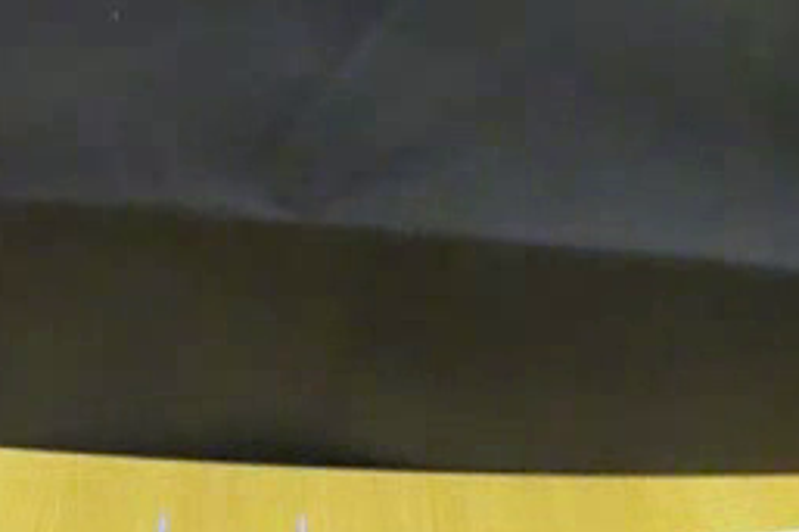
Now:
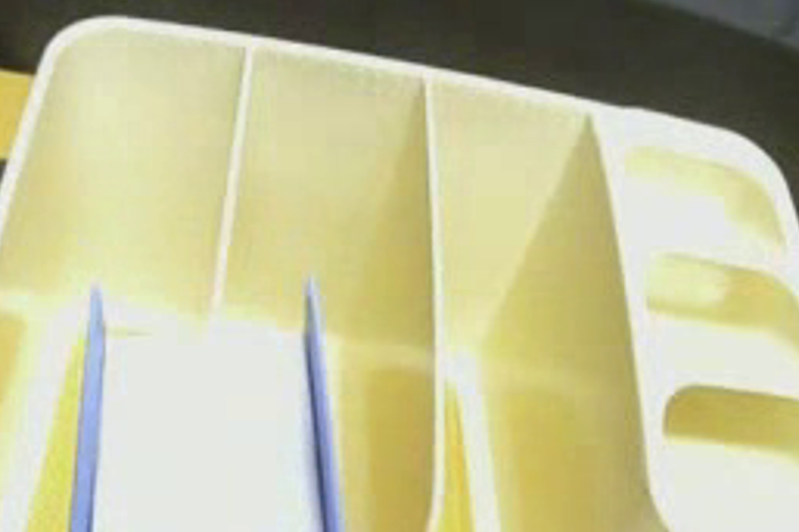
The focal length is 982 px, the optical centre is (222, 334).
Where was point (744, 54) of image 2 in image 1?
out of view
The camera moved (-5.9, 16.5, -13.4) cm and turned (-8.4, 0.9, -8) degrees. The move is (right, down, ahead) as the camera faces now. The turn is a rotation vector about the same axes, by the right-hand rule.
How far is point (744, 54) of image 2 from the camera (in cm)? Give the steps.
In image 1: out of view, so can't triangulate
Estimated depth ≈ 58.1 cm
